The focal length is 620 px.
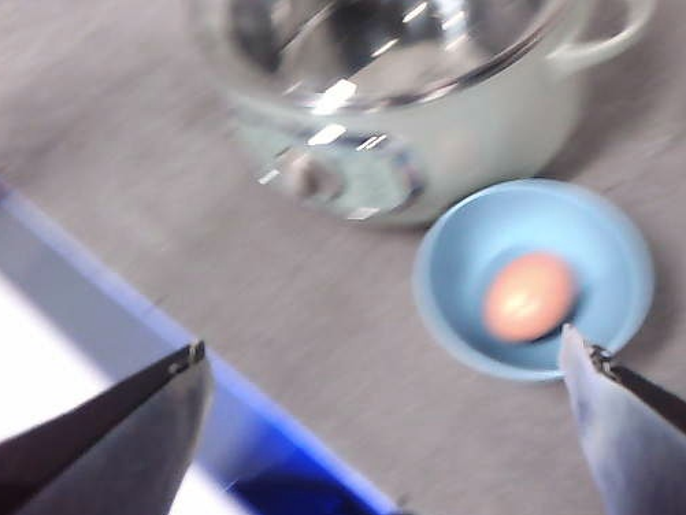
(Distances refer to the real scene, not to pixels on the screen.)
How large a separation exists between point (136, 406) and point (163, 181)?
426mm

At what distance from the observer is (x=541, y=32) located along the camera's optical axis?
303mm

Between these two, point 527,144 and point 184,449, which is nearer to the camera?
point 184,449

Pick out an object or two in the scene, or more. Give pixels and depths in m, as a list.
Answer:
- egg (530,296): 0.343 m

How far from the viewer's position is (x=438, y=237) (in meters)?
0.357

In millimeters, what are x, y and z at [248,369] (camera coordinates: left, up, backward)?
(60, -72, -407)

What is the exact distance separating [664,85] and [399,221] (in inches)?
8.68

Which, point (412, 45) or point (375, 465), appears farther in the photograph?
point (412, 45)

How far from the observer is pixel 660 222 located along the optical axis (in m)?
0.381

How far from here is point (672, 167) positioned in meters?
0.395

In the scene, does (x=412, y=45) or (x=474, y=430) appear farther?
(x=412, y=45)

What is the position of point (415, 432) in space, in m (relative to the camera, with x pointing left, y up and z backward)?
(-0.042, -0.102, -0.361)

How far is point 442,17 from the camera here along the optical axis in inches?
17.72

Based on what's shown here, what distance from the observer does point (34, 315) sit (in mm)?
470

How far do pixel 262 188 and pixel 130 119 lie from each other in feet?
0.504

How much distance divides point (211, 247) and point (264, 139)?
0.404 ft

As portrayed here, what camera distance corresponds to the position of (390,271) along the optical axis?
415mm

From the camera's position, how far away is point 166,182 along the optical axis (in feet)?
1.648
